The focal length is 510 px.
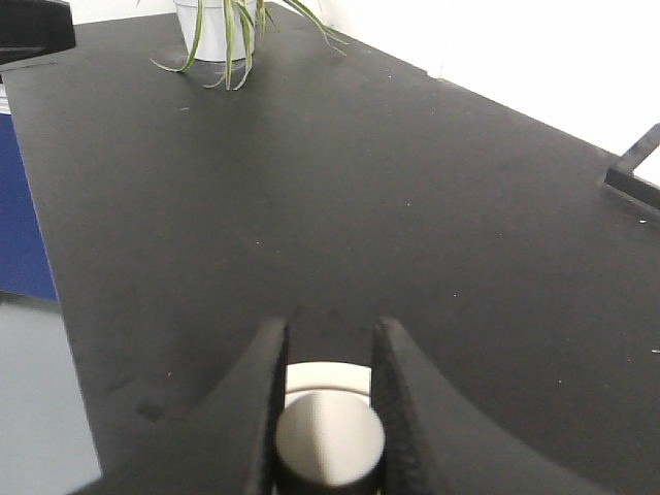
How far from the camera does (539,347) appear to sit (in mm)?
462

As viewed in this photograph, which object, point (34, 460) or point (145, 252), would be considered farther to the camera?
point (34, 460)

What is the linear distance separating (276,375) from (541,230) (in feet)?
1.877

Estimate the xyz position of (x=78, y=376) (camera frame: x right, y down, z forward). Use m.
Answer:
(-0.208, 0.121, 0.425)

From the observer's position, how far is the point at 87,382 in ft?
1.379

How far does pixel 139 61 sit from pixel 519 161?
2.538ft

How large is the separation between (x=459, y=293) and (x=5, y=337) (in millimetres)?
1429

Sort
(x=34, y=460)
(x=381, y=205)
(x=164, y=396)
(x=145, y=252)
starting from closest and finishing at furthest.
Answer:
1. (x=164, y=396)
2. (x=145, y=252)
3. (x=381, y=205)
4. (x=34, y=460)

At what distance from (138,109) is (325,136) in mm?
325

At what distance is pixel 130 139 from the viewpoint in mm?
773

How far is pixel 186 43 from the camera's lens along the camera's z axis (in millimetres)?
1085

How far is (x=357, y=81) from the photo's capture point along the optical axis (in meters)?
0.987

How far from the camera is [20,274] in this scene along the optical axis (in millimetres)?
1454

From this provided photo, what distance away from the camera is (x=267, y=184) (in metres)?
0.676

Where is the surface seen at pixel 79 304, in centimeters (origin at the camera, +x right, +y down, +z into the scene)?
(-24.0, 7.2, 49.2)

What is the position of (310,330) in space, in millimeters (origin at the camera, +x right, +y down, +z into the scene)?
(-18, 92, 469)

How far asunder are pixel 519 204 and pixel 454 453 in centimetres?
62.1

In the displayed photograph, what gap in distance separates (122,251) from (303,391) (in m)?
0.444

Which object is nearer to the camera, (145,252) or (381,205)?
(145,252)

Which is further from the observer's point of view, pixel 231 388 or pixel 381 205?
pixel 381 205

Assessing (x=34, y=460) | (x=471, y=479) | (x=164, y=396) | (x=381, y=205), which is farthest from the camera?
(x=34, y=460)

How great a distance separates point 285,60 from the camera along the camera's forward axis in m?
1.077

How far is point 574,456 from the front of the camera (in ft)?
1.241
